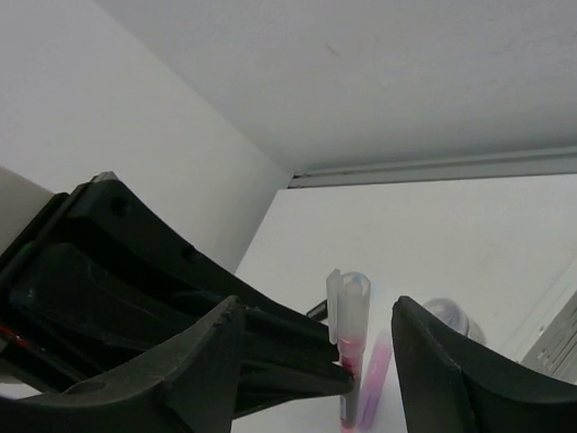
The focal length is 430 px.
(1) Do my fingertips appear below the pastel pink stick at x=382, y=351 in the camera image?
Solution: no
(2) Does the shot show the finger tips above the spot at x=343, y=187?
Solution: no
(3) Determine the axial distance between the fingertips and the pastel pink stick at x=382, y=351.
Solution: roughly 16.4 cm
